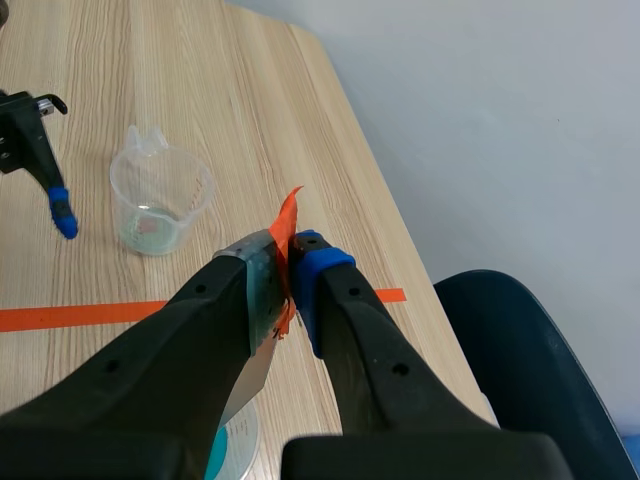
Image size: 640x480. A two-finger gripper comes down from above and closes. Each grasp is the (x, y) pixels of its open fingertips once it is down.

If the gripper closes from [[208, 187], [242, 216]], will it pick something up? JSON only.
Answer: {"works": false, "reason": "finger_hits_object"}

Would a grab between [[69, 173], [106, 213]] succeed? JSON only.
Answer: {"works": false, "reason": "finger_hits_object"}

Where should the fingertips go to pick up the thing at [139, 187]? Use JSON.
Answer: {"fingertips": [[91, 223], [140, 202]]}

